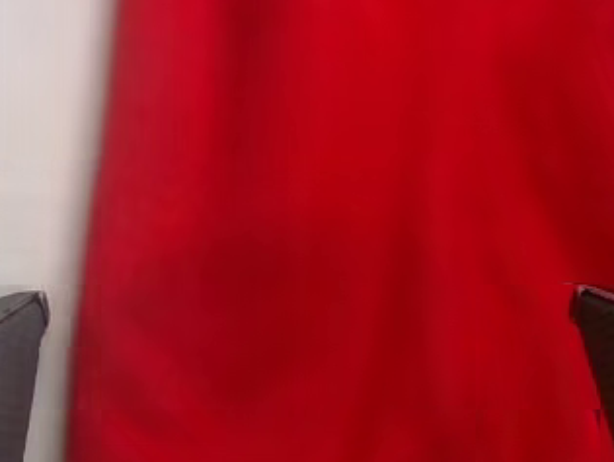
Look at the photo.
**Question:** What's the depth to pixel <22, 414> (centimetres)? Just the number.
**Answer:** 9.1

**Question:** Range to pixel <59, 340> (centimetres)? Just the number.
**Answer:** 10.5

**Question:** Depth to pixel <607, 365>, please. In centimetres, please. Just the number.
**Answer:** 9.7

